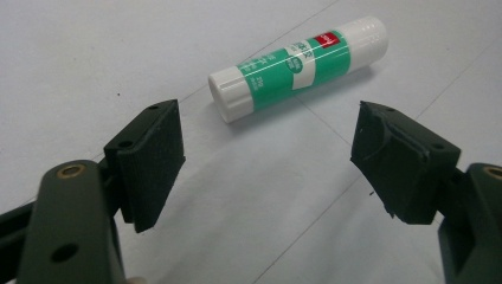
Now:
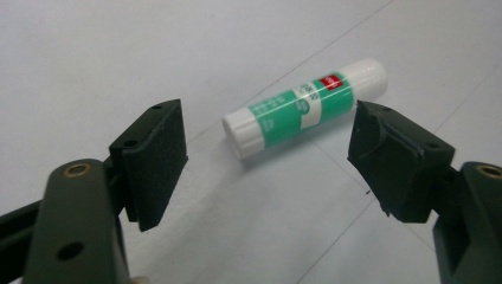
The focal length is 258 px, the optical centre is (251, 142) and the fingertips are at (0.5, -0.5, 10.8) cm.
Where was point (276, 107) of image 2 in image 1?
[267, 65]
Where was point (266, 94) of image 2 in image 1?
[257, 54]
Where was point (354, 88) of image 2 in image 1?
[352, 47]
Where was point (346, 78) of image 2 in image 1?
[343, 36]
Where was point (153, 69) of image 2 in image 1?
[137, 31]
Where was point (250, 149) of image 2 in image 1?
[238, 110]
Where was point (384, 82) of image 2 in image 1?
[384, 42]
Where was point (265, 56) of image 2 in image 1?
[258, 18]
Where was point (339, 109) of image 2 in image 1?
[334, 70]
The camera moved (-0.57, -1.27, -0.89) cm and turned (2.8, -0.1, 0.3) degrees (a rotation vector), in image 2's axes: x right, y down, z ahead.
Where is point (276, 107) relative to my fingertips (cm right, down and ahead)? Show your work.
Same point in image 1: (267, 65)
Lens distortion: small
With the camera's turn undone = (267, 65) rotated by (-2.8, 0.1, -0.3) degrees = (267, 78)
Disparity in y = 78 − 107 = -29 px
Pixels from centre = 78 − 142 = -64 px
Depth = (focal length × move down − pixels from centre × move ahead) ÷ disparity = (258 × (-1.27) − (-64) × (-0.89)) ÷ (-29) = (-327.66 − 56.96) ÷ (-29) = -384.62 ÷ (-29) = 13.3 cm
Right of the camera = (x − centre x) × depth ÷ focal length = (276 − 251) × 13.3 ÷ 258 = 1.3 cm
Down from the camera = (y − centre y) × depth ÷ focal length = (107 − 142) × 13.3 ÷ 258 = -1.8 cm
Offset = (right, down, depth) − fingertips = (1.3, -1.8, 13.3) − (0.5, -0.5, 10.8) = (0.8, -1.3, 2.5) cm
If I closed now, would that point be between the fingertips? no
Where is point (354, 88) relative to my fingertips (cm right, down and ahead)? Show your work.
Same point in image 1: (352, 47)
Lens distortion: small
With the camera's turn undone = (352, 47) rotated by (-2.8, 0.1, -0.3) degrees = (350, 61)
Disparity in y = 61 − 88 = -27 px
Pixels from centre = 61 − 142 = -81 px
Depth = (focal length × move down − pixels from centre × move ahead) ÷ disparity = (258 × (-1.27) − (-81) × (-0.89)) ÷ (-27) = (-327.66 − 72.09) ÷ (-27) = -399.75 ÷ (-27) = 14.8 cm
Right of the camera = (x − centre x) × depth ÷ focal length = (354 − 251) × 14.8 ÷ 258 = 5.9 cm
Down from the camera = (y − centre y) × depth ÷ focal length = (88 − 142) × 14.8 ÷ 258 = -3.1 cm
Offset = (right, down, depth) − fingertips = (5.9, -3.1, 14.8) − (0.5, -0.5, 10.8) = (5.4, -2.6, 4.0) cm
If I closed now, would that point be between the fingertips? no
